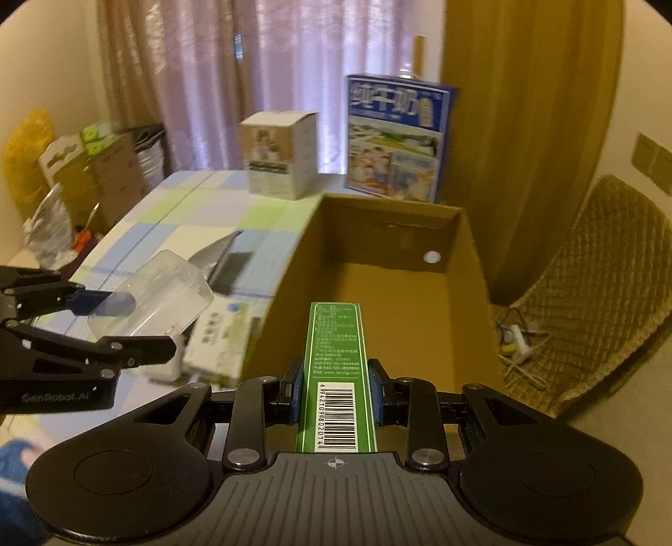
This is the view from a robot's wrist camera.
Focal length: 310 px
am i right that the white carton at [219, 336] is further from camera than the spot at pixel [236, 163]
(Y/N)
N.
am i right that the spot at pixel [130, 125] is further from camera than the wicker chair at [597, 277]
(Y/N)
Y.
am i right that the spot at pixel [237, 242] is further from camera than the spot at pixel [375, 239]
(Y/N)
Y.
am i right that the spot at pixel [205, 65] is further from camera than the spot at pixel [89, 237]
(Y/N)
Y.
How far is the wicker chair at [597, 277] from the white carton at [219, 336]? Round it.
Straight line: 31 inches.
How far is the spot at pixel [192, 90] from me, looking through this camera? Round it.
Estimated at 52 inches.
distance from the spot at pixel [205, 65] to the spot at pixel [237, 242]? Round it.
52 inches or so.
